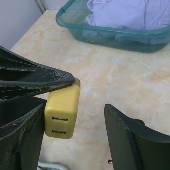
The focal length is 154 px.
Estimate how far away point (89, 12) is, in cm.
52.5
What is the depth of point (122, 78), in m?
0.372
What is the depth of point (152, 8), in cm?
36.6
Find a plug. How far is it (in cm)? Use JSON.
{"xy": [63, 109], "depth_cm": 11.6}
